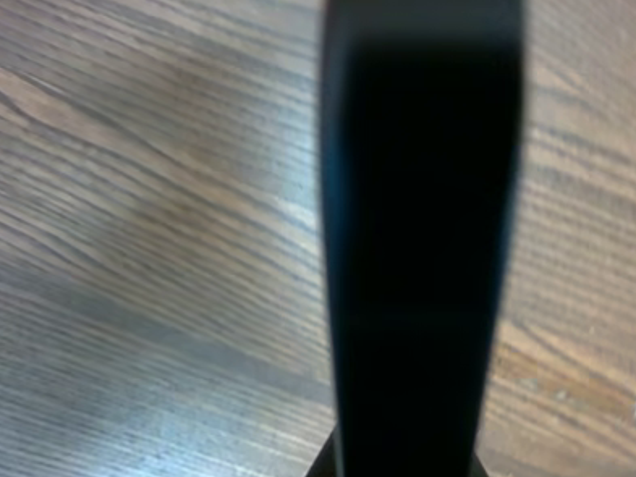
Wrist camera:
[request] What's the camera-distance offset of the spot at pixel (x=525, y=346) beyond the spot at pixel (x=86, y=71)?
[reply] My estimate is 1.8 inches.
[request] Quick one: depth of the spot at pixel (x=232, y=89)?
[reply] 9.3 inches, roughly.
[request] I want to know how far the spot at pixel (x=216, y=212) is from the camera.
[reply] Around 9.5 inches.
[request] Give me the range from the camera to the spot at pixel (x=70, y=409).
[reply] 9.5 inches from the camera.
